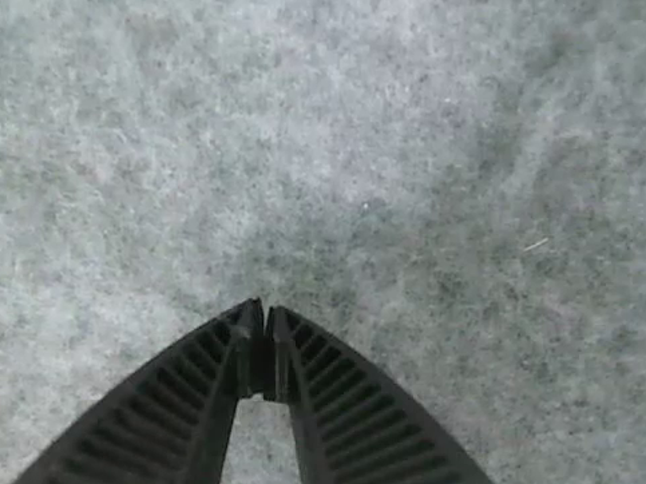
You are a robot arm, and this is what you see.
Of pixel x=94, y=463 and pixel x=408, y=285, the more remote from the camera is pixel x=408, y=285.
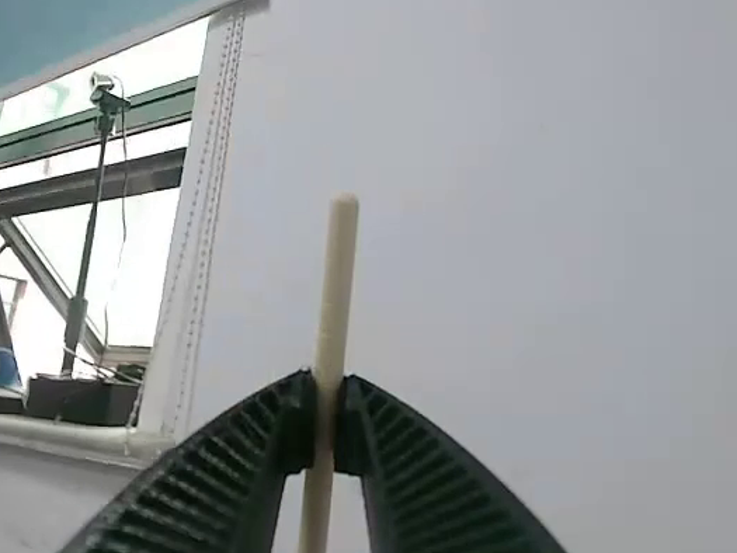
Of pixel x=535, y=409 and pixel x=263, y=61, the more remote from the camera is pixel x=263, y=61.
